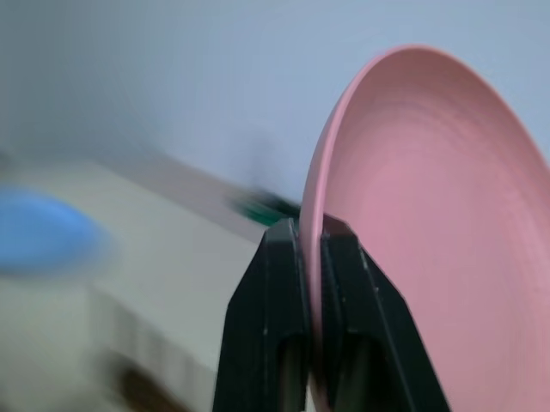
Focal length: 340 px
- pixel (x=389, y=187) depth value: 14 cm
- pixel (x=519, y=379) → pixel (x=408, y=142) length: 12 cm
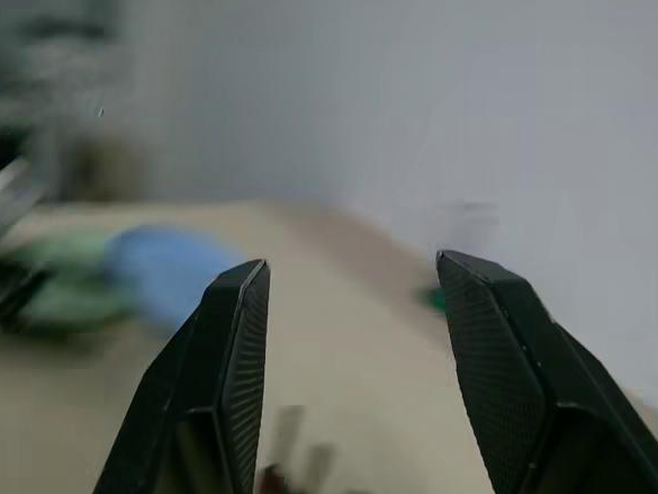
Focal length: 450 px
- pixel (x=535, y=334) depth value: 7 cm
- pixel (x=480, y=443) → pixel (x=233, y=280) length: 5 cm
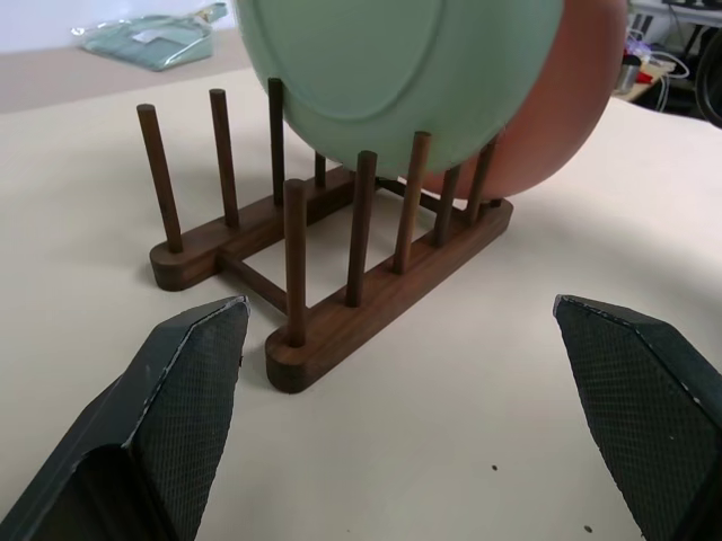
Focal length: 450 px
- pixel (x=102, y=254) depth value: 25 cm
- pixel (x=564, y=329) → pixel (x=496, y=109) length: 13 cm
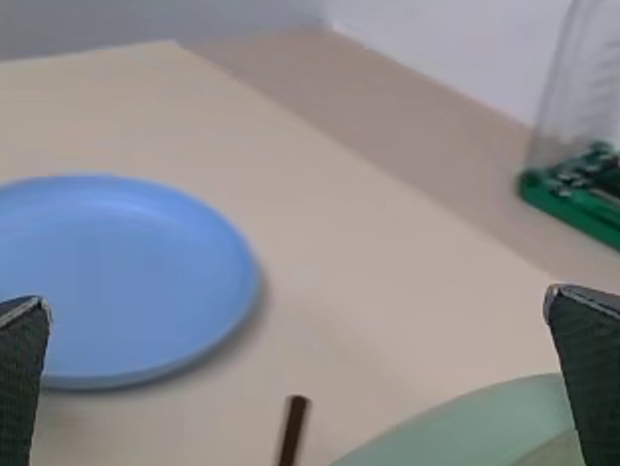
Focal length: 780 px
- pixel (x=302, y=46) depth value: 85 cm
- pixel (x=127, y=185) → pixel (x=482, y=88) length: 41 cm
